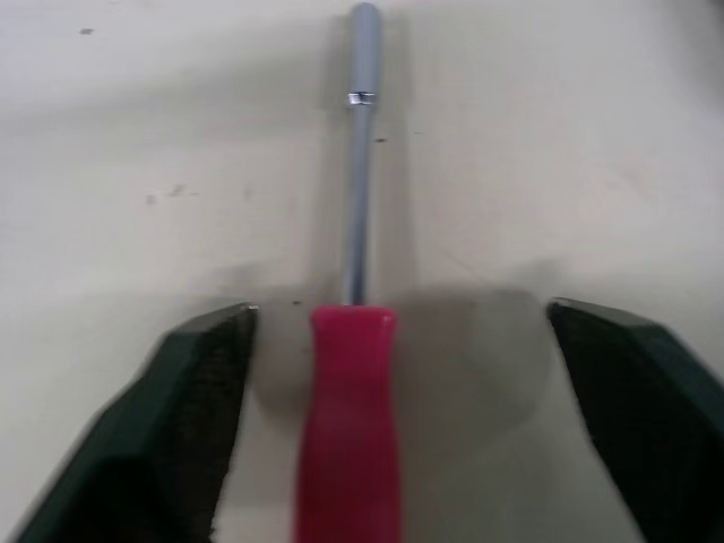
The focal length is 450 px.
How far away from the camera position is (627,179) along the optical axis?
112 millimetres

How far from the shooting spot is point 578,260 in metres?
0.11

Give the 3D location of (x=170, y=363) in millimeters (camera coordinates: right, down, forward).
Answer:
(-30, 14, 68)

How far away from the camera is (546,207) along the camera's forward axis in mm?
110

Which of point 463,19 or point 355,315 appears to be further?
point 463,19

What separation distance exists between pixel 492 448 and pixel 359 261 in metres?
0.05

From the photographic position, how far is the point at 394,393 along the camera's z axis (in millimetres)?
97

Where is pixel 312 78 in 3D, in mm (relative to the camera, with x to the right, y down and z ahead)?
(-14, -55, 124)

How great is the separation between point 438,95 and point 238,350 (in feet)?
0.28

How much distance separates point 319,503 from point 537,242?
0.247 feet

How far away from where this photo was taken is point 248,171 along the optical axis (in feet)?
0.38

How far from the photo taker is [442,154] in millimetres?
116

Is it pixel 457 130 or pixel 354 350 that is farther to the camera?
pixel 457 130

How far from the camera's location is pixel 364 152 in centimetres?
11.3

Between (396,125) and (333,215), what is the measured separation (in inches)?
1.22

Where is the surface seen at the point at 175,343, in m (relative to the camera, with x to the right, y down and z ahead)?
(-0.030, 0.011, 0.072)

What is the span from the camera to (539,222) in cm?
10.9

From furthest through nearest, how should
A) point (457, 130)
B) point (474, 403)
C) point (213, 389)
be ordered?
point (457, 130), point (474, 403), point (213, 389)

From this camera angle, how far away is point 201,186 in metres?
0.12

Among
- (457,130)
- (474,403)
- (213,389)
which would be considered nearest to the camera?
(213,389)

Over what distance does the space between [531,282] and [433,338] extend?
0.03 meters
